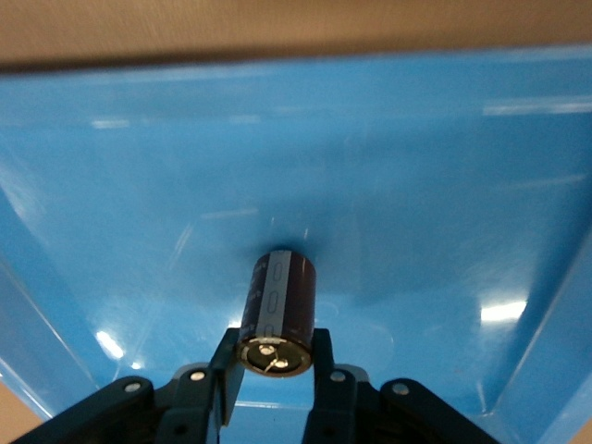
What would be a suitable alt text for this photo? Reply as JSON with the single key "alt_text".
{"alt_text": "A black gripper holding a dark brown capacitor with a pale stripe above a shiny blue tray"}

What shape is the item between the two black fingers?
A cylinder

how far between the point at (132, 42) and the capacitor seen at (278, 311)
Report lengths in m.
Approximately 0.108 metres

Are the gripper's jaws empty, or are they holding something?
The jaws are holding something between them.

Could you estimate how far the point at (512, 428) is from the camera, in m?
Approximately 0.226 metres

